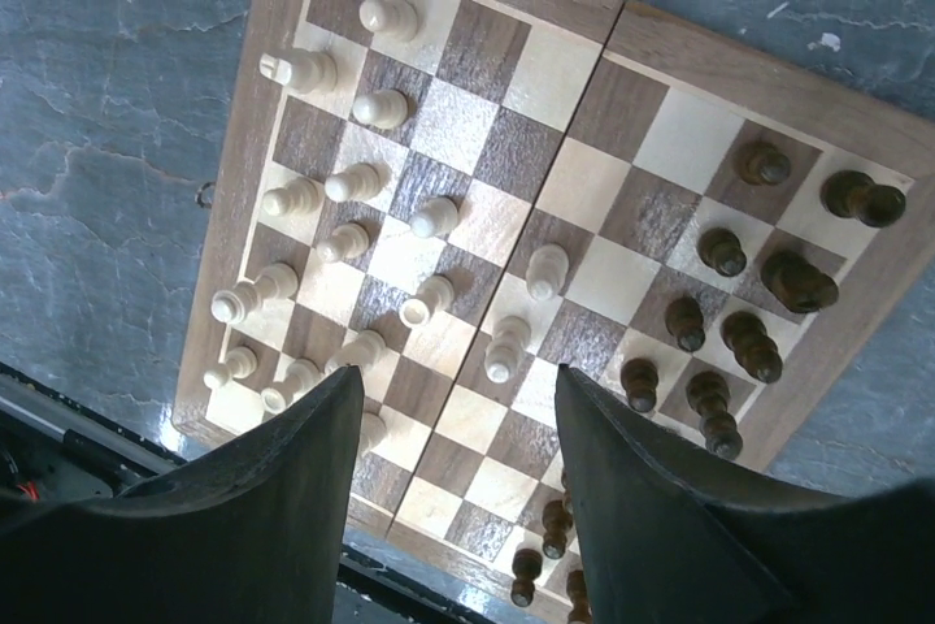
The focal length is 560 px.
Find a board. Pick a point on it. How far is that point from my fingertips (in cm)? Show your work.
Where the fingertips would meet: pixel (457, 379), depth ~ 14.9 cm
Board: pixel (549, 109), depth ~ 21.9 cm
Ahead = object depth - fingertip depth = 21.9 - 14.9 = 7.0 cm
Right of the fingertips ~ 3.5 cm
Down from the fingertips ~ -9.7 cm
Distance = sqrt(ahead**2 + right**2 + down**2) = sqrt(7.0**2 + 3.5**2 + (-9.7)**2) = 12.5 cm
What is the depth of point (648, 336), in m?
0.240
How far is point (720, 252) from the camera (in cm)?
20.2
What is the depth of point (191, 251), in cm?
31.3
